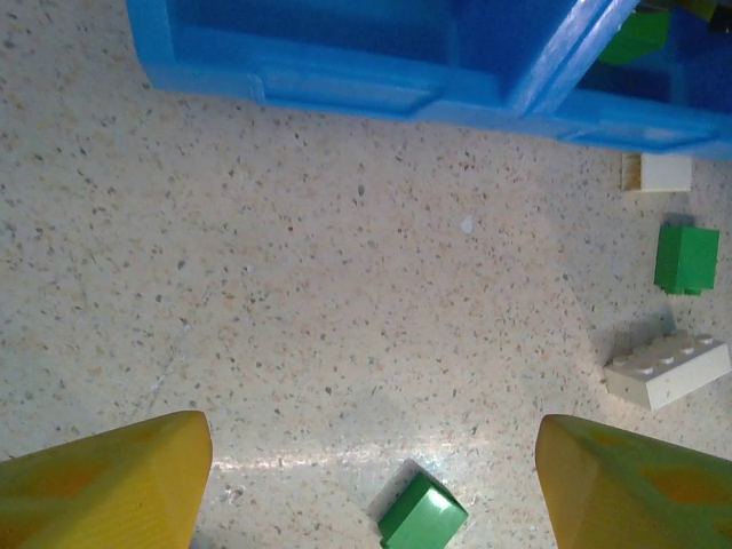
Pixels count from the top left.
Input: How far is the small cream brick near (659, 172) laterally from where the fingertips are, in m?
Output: 0.170m right
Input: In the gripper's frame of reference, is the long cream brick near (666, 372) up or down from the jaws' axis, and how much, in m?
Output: 0.093m down
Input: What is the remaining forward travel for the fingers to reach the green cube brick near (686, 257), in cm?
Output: 18.4cm
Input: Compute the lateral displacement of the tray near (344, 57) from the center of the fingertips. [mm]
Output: 11mm left
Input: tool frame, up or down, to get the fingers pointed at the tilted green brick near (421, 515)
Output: down
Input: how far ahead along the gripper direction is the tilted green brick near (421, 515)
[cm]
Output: 8.5cm
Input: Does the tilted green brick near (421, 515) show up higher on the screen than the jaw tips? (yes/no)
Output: no
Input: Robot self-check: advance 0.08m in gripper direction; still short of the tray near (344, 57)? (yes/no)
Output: yes
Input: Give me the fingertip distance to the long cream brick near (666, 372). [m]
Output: 0.237m
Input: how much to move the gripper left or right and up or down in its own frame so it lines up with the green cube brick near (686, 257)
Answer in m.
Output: 0.194m right, then 0.042m down
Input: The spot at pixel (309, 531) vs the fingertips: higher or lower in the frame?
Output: lower
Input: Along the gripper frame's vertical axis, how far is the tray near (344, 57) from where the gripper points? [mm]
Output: 69mm up
